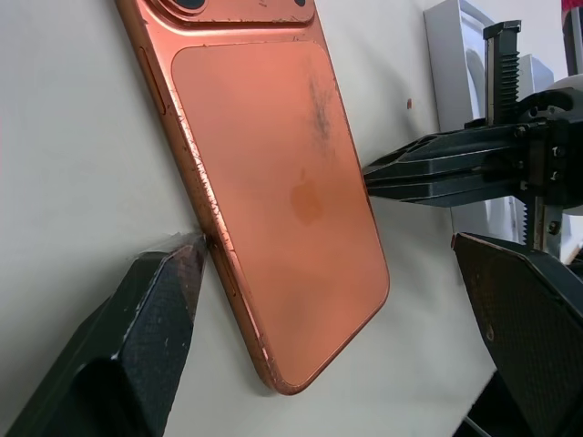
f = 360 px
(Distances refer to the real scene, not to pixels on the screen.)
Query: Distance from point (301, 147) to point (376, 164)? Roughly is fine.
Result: 5 cm
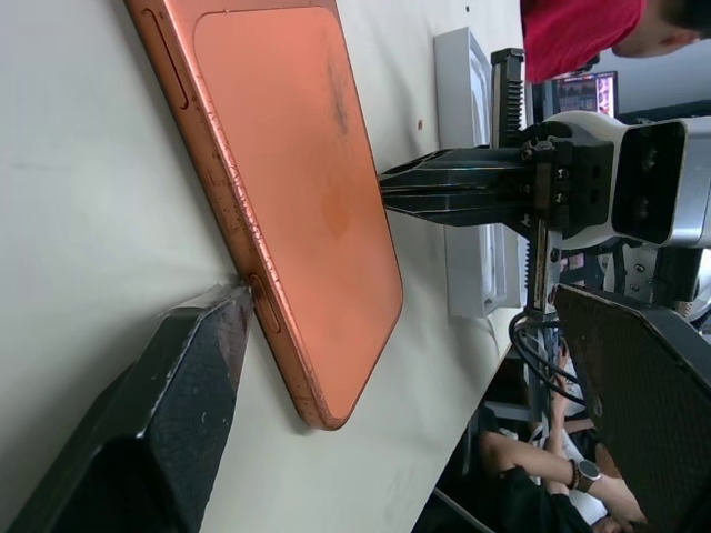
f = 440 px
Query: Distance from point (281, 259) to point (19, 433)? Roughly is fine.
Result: 6 cm
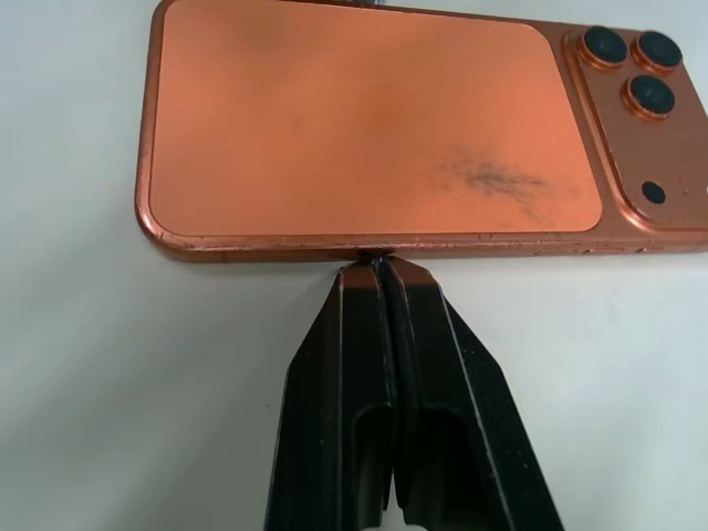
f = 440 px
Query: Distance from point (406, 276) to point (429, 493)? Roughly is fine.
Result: 3 cm
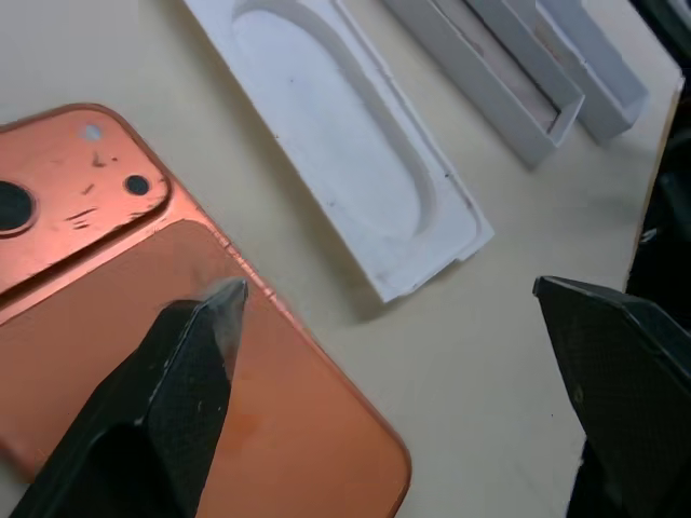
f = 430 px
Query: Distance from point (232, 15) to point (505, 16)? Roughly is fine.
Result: 22 cm
